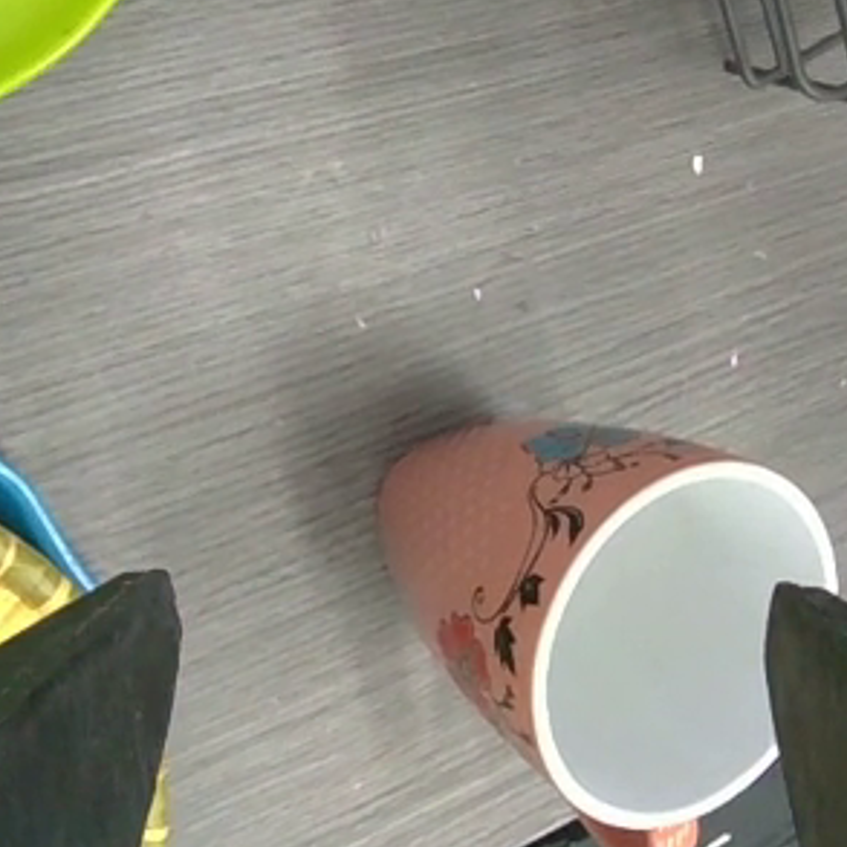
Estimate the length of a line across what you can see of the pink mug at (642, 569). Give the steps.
Real size ≈ 7.7 cm
Endpoints: (483, 715), (756, 466)
Size in the image = √((756 − 483)² + (715 − 466)²) = 369 px
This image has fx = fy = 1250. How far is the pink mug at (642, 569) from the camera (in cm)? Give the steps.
Distance from the camera = focal length × real size / size in the image = 1250 × 7.7 / 369 = 26.1 cm
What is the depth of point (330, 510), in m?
0.328
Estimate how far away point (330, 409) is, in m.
0.321
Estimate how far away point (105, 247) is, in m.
0.284
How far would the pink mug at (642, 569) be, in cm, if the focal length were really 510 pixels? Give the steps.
Distance from the camera = focal length × real size / size in the image = 510 × 7.7 / 369 = 10.6 cm
